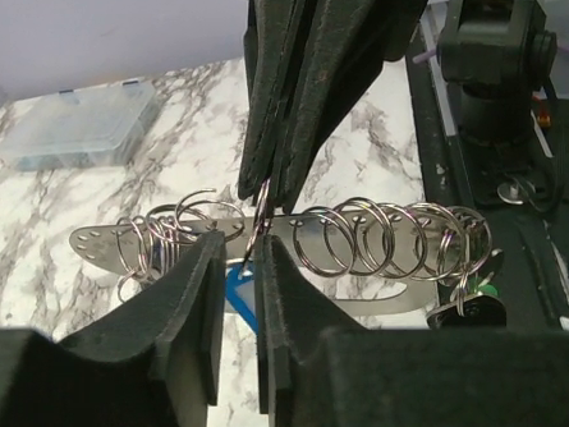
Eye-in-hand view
In the depth comparison of point 142,74 and point 40,292, the closer one is point 40,292.
The picture puts point 389,68 at a depth of 0.65 m.
Measured from the camera, the farther of point 182,146 and point 290,191 is point 182,146.
The distance between the lens and point 252,157 is 0.14 m.
